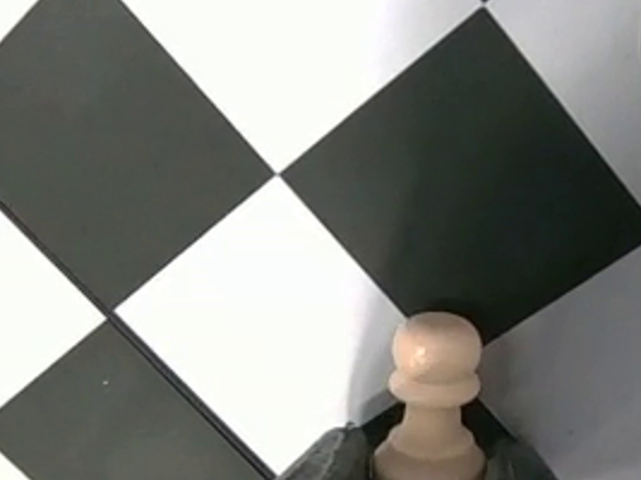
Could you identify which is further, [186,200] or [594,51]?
[186,200]

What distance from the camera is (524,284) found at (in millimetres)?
134

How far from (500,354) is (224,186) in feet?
0.143

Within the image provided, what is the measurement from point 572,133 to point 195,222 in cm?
5.3

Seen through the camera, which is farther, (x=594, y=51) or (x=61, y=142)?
(x=61, y=142)

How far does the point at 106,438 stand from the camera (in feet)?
0.546

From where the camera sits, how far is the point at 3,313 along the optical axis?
0.531ft

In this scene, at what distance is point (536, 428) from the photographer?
143 mm

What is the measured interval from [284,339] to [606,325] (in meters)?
0.046

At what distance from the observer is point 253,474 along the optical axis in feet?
0.528

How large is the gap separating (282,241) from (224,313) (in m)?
0.015

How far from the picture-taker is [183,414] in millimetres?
160

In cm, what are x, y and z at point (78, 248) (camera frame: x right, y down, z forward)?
(-3.4, 0.2, 15.3)

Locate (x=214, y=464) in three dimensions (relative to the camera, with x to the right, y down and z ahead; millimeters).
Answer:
(-16, 35, 162)

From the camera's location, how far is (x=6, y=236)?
0.510 ft

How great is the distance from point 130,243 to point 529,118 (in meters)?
0.059

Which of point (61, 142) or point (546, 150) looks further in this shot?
point (61, 142)

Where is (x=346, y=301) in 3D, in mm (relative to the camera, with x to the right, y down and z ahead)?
(4, 9, 143)

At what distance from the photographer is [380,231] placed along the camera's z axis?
0.450 feet

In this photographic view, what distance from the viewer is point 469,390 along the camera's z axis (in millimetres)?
134
